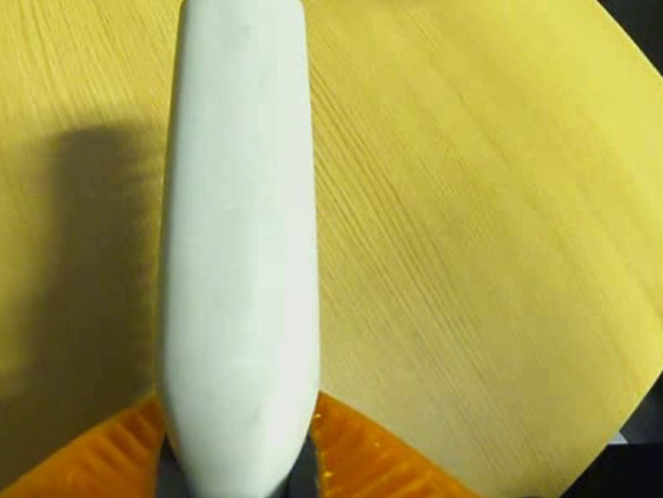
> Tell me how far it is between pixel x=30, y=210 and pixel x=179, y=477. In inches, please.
5.0 in.
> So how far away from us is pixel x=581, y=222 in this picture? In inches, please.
12.4 in.
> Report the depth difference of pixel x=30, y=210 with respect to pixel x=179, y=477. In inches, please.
2.8 in.
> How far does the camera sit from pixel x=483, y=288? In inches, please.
10.2 in.
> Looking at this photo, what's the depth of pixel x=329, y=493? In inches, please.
3.8 in.
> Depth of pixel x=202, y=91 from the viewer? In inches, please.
4.6 in.
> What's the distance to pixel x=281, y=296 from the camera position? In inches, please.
4.4 in.
